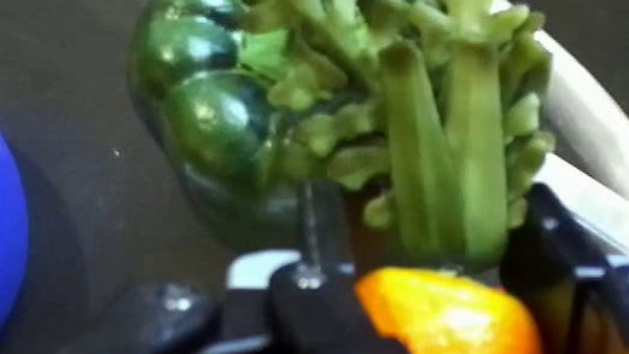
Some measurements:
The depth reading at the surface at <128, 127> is 29.5 cm.
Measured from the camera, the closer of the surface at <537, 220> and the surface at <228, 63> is the surface at <537, 220>.
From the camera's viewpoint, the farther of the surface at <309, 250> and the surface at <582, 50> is the surface at <582, 50>.
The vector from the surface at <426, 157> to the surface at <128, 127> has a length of 16.4 cm.
